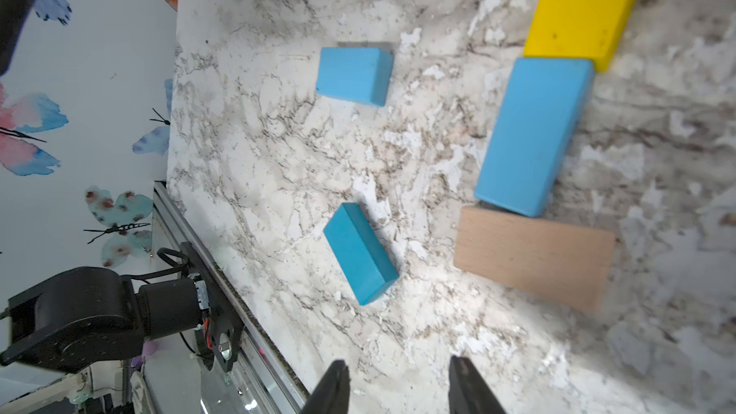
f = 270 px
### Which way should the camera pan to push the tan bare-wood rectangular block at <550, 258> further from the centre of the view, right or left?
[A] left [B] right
A

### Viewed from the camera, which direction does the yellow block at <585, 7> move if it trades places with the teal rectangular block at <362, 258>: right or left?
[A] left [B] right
A

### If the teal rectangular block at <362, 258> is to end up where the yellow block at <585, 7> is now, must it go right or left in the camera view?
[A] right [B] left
A

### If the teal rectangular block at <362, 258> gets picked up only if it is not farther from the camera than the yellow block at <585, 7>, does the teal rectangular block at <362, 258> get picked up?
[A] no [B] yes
A

